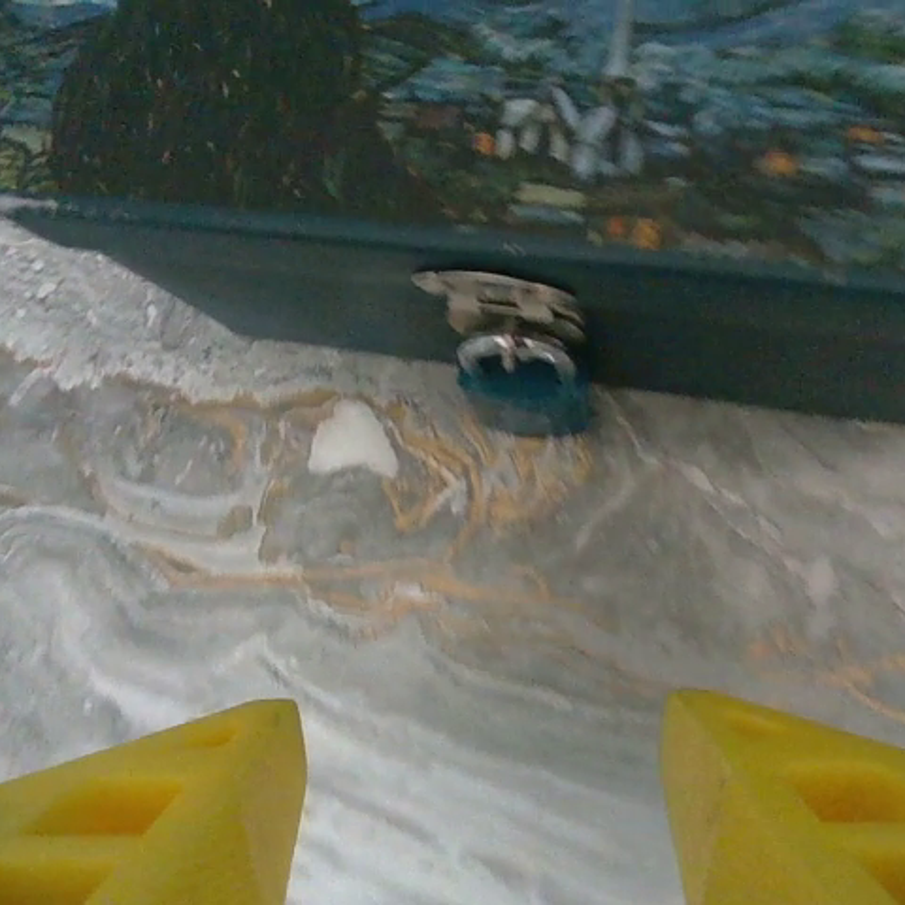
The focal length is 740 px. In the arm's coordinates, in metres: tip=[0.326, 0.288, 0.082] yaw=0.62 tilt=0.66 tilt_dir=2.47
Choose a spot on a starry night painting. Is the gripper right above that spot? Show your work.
Starry night painting: pixel (834, 136)
Going straight down, the gripper lands at: (545, 676)
Error right in the image ≈ 0.046 m
Error up in the image ≈ 0.070 m
Image right, in the arm's axes = (cos(yaw), sin(yaw)) = (cos(0.62), sin(0.62)) = (0.814, 0.581)
Image up, in the arm's axes = (-sin(yaw), cos(yaw)) = (-0.581, 0.814)
Move = error right × image right + error up × image up = 0.046 × (0.814, 0.581) + 0.070 × (-0.581, 0.814) = (-0.003, 0.084) m
New position = tip + move = (0.326, 0.288) + (-0.003, 0.084) = (0.323, 0.372) m
Length of the move = √((-0.003)² + 0.084²) = 0.084 m
Lined up (within 0.02 m)? 0.084 ≥ 0.02, so no
